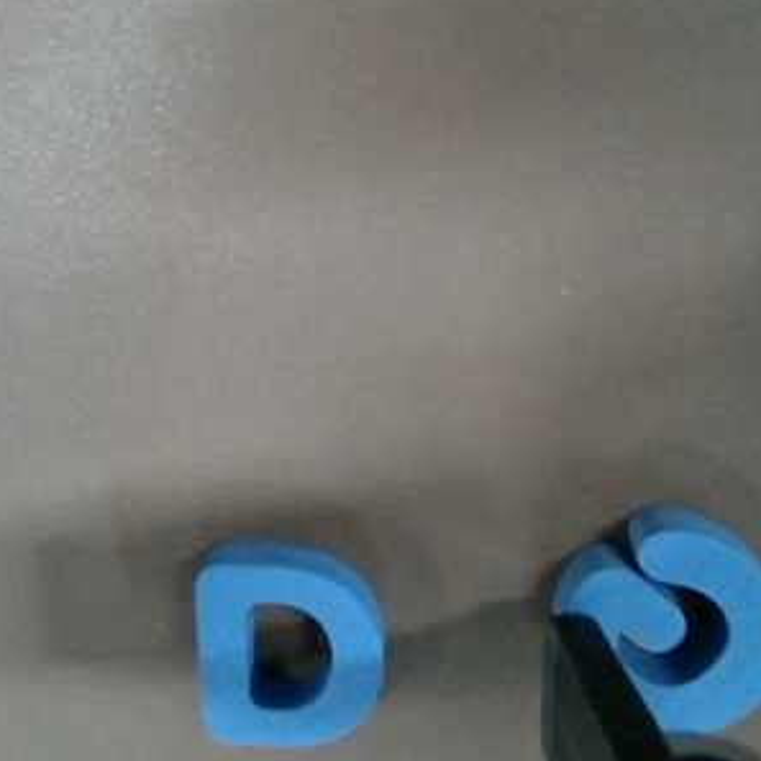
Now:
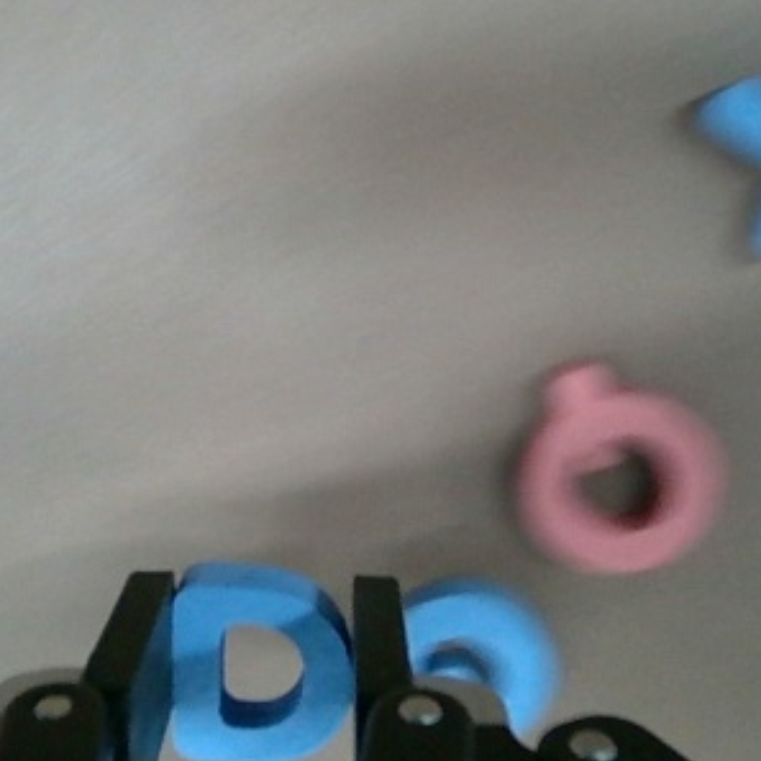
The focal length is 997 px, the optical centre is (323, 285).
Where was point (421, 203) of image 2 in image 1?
out of view
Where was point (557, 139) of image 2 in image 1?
out of view
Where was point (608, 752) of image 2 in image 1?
on the gripper
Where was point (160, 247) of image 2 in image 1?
out of view
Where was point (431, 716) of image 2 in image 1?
on the gripper
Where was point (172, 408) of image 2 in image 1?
[345, 218]
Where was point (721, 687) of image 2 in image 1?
out of view
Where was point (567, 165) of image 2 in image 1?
out of view
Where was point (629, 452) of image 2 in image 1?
out of view
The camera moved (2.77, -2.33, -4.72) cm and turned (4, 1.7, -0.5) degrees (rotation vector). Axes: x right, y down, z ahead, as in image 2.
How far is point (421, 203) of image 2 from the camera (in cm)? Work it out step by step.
In image 1: out of view, so can't triangulate
Depth by eye ~ 18.1 cm
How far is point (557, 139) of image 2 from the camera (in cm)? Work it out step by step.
In image 1: out of view, so can't triangulate
Depth by eye ~ 17.7 cm
